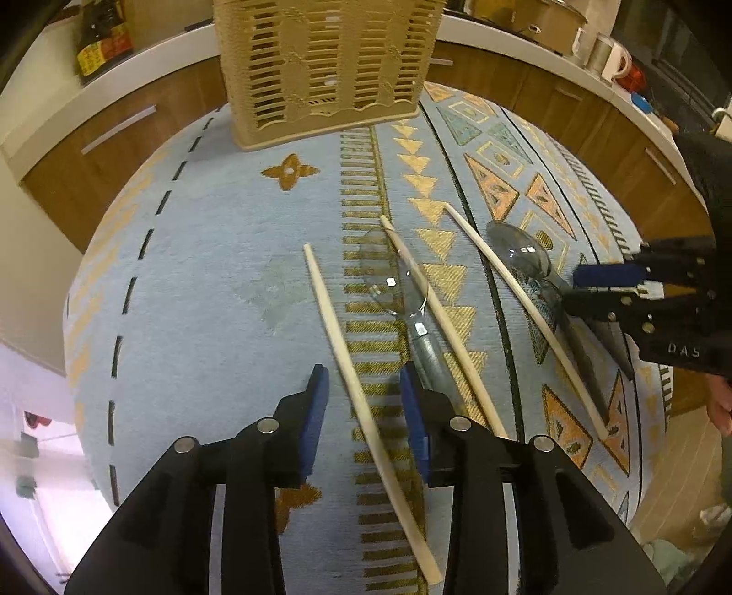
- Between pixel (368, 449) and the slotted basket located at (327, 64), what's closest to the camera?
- Pixel (368, 449).
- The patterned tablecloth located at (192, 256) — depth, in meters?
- 0.152 meters.
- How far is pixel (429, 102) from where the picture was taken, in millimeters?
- 270 millimeters.
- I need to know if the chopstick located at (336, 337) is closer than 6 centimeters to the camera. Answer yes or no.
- No.
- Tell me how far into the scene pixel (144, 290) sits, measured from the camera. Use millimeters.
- 139 millimeters.
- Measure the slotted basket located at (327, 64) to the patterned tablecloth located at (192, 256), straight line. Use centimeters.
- 17.5 centimeters.
